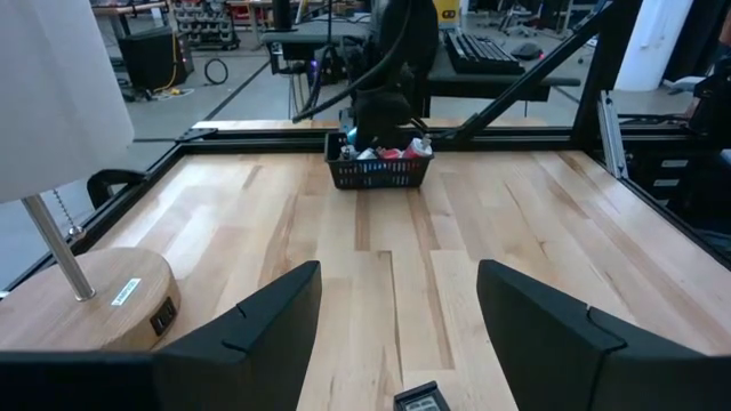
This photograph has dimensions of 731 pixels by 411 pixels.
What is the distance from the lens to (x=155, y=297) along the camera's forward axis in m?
0.323

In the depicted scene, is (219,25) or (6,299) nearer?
(6,299)

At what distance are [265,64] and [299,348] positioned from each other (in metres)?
5.292

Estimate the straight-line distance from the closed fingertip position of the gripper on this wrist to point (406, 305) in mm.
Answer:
259

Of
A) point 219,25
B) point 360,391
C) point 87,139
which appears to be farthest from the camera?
point 219,25

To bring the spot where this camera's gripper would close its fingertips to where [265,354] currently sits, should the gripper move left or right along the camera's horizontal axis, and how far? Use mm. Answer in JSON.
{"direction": "left", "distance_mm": 28}

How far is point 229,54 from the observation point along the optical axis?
520.4 cm

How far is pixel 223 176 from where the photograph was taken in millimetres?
590

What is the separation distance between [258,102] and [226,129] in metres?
3.195

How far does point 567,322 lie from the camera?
0.067 m

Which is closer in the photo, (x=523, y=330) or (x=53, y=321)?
(x=523, y=330)

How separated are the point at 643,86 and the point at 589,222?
4037mm

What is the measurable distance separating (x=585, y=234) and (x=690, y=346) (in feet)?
0.531

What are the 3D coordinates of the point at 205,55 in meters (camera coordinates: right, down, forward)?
(-2.315, -2.173, 5.191)

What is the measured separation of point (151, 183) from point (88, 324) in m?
0.316

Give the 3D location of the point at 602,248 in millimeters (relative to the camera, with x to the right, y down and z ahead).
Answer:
(272, 46, 427)

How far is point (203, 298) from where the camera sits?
367mm

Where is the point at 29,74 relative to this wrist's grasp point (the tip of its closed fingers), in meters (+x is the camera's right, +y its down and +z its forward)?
(-0.189, -0.090, 0.084)

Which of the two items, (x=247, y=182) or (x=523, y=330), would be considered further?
(x=247, y=182)

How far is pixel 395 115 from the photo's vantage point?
436mm

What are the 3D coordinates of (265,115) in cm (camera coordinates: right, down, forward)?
(-93.4, -84.3, 334.4)

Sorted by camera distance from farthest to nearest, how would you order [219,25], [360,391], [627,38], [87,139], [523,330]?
1. [219,25]
2. [627,38]
3. [360,391]
4. [87,139]
5. [523,330]

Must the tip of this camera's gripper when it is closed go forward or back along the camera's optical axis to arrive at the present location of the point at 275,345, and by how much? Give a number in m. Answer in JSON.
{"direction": "back", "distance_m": 0.042}

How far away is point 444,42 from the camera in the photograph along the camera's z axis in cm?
114.3

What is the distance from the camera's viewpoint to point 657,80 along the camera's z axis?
347.0 cm

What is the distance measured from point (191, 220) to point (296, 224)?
0.460 feet

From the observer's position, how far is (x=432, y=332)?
32.8cm
